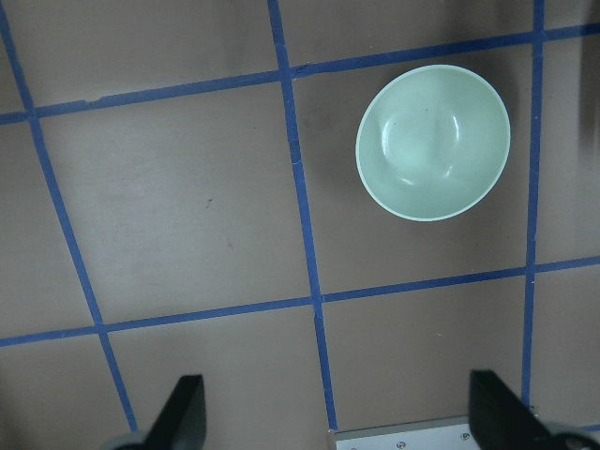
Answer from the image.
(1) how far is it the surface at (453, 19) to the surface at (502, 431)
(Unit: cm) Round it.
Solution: 38
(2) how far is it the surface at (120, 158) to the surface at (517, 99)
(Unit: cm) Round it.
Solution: 39
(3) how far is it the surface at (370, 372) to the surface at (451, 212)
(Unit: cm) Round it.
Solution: 23
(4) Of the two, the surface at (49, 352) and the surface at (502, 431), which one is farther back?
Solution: surface at (49, 352)
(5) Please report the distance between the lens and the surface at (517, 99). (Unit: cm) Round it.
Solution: 42
